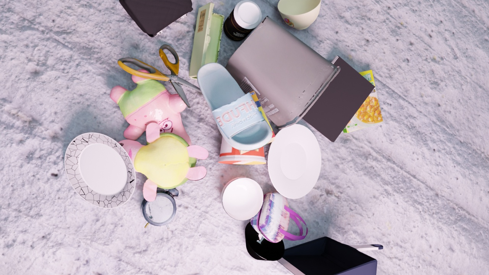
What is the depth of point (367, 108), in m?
1.05
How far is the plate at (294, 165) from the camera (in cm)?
98.3
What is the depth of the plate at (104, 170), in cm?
82.3
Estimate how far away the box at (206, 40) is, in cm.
92.0
